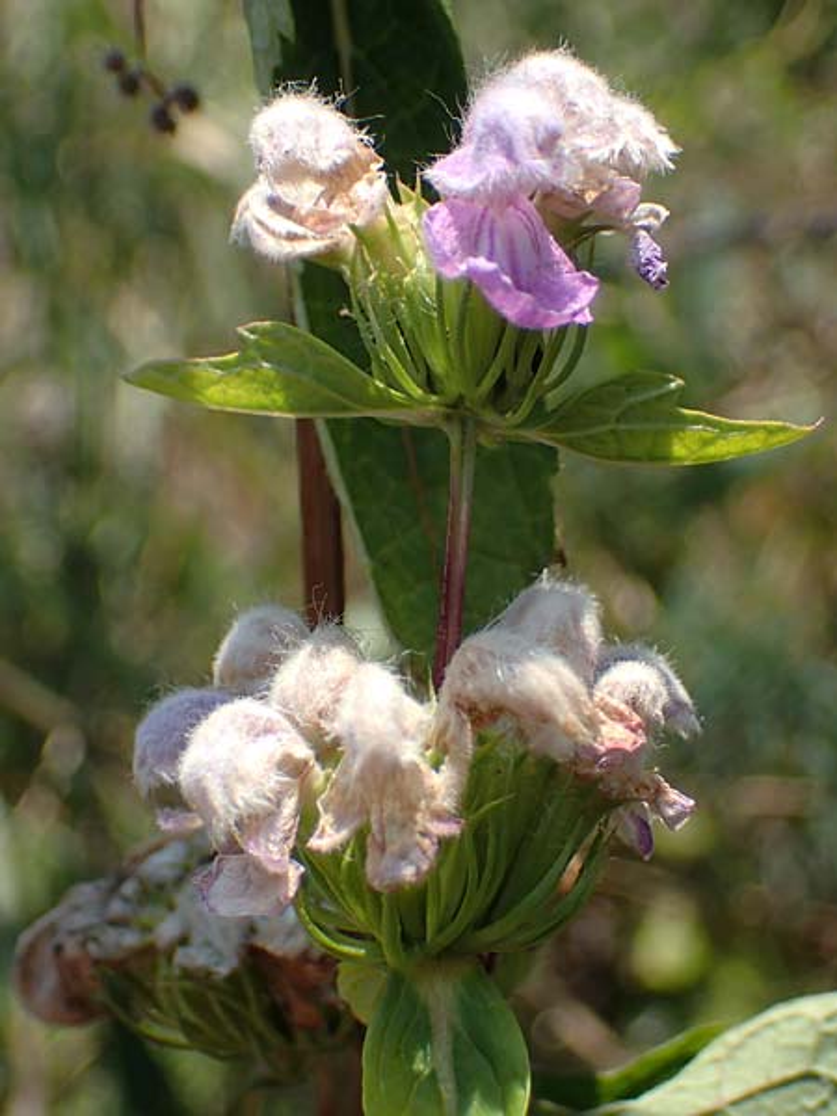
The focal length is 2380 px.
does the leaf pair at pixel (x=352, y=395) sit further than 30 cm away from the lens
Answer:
no
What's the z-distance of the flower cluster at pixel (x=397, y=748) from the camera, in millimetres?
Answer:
187 mm
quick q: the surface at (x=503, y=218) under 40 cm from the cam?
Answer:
yes
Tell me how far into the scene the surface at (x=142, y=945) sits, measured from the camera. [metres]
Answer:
0.238 m
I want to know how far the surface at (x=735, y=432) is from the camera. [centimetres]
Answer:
19.7 cm
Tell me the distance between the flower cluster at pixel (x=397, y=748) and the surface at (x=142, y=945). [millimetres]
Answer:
62 mm
